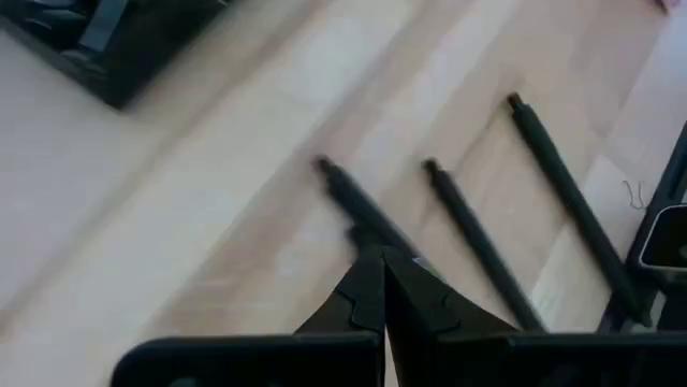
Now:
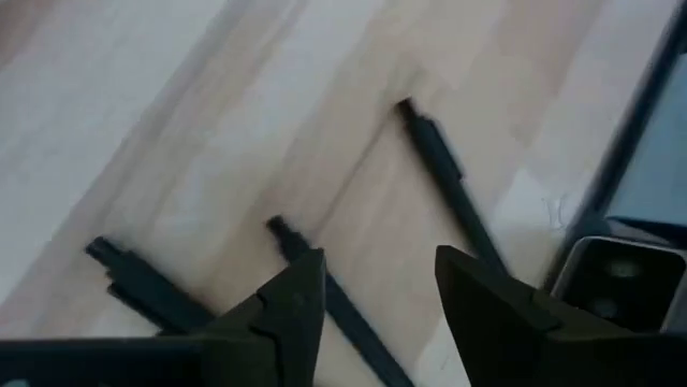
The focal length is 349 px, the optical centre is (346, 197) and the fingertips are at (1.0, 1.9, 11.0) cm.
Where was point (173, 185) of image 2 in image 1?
[365, 131]
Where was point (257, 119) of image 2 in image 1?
[415, 98]
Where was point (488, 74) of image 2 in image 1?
[570, 86]
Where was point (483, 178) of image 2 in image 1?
[573, 158]
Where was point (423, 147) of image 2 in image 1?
[526, 129]
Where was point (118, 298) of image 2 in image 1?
[327, 195]
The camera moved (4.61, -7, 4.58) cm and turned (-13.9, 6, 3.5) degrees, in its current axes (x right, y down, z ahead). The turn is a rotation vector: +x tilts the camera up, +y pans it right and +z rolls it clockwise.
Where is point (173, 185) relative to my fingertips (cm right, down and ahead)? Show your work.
Match in image 1: (365, 131)
Lens distortion: small
Without the rotation = (365, 131) rotated by (13.9, -6, -3.5) degrees = (321, 37)
Parallax in x = 321 - 173 = 148 px
Pixels from centre = 321 - 346 = -25 px
Depth = (focal length * move right - pixels from centre * move ahead) / parallax = (349 * 4.61 - (-25) * 4.58) / 148 = (1608.89 - (-114.5)) / 148 = 1723.39 / 148 = 11.6 cm
Right of the camera = (x - centre x) * depth / focal length = (173 - 346) * 11.6 / 349 = -5.8 cm
Down from the camera = (y - centre y) * depth / focal length = (185 - 197) * 11.6 / 349 = -0.4 cm
Offset = (right, down, depth) - fingertips = (-5.8, -0.4, 11.6) - (1.0, 1.9, 11.0) = (-6.8, -2.3, 0.6) cm
Is that point where the fingertips would close? no
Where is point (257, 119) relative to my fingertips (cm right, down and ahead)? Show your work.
Match in image 1: (415, 98)
Lens distortion: small
Without the rotation = (415, 98) rotated by (13.9, -6, -3.5) degrees = (373, -3)
Parallax in y = -3 - 119 = -122 px
Pixels from centre = -3 - 197 = -200 px
Depth = (focal length * move down - pixels from centre * move ahead) / parallax = (349 * (-7) - (-200) * 4.58) / (-122) = (-2443 - (-916)) / (-122) = -1527 / (-122) = 12.5 cm
Right of the camera = (x - centre x) * depth / focal length = (257 - 346) * 12.5 / 349 = -3.2 cm
Down from the camera = (y - centre y) * depth / focal length = (119 - 197) * 12.5 / 349 = -2.8 cm
Offset = (right, down, depth) - fingertips = (-3.2, -2.8, 12.5) - (1.0, 1.9, 11.0) = (-4.2, -4.7, 1.5) cm
Is that point where the fingertips would close? no
